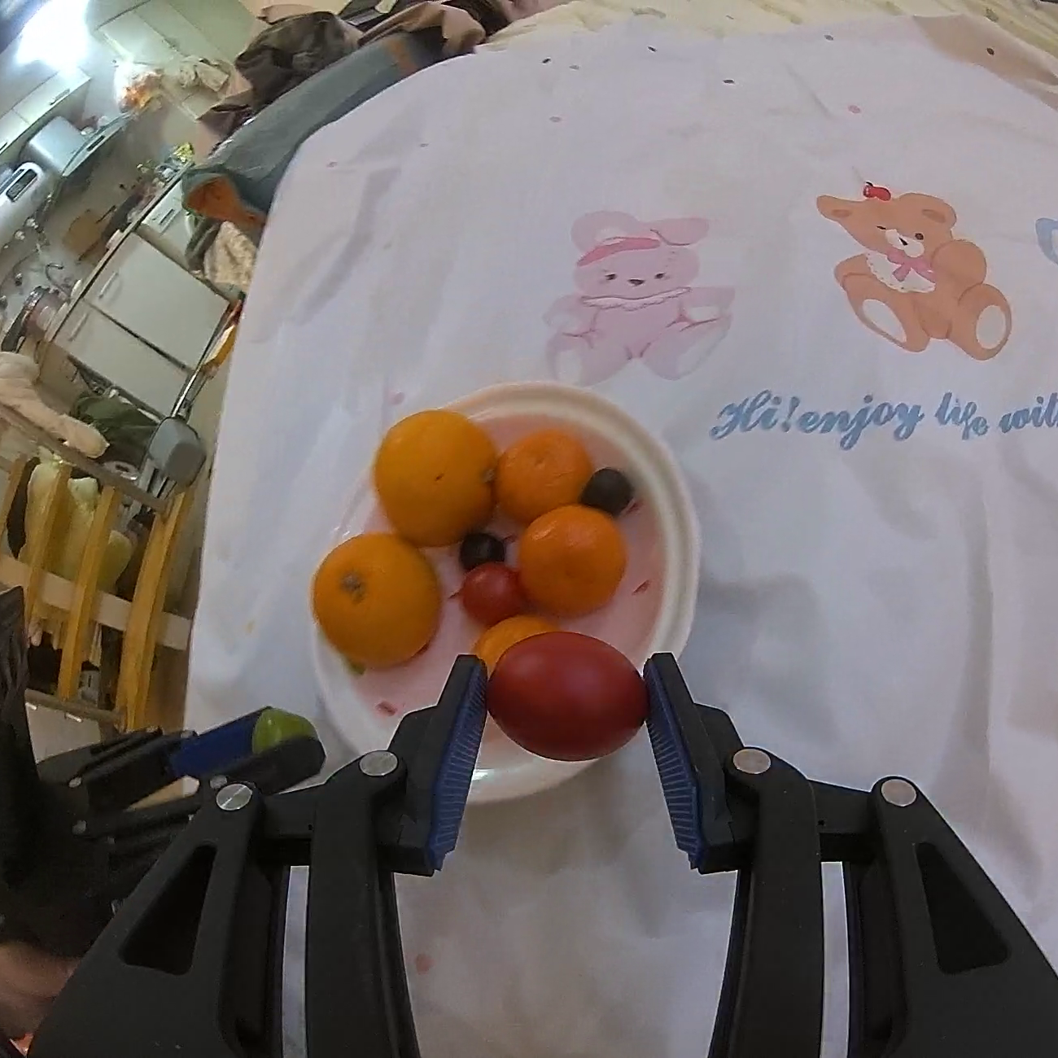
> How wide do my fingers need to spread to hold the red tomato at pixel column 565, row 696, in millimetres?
roughly 38 mm
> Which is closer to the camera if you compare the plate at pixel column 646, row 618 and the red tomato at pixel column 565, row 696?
Closer: the red tomato
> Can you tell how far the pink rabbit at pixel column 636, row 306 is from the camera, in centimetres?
Roughly 25.6 cm from the viewpoint.
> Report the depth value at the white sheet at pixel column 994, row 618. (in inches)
Somewhere near 5.3 in.
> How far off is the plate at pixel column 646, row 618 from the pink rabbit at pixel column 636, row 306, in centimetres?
Roughly 17.2 cm.
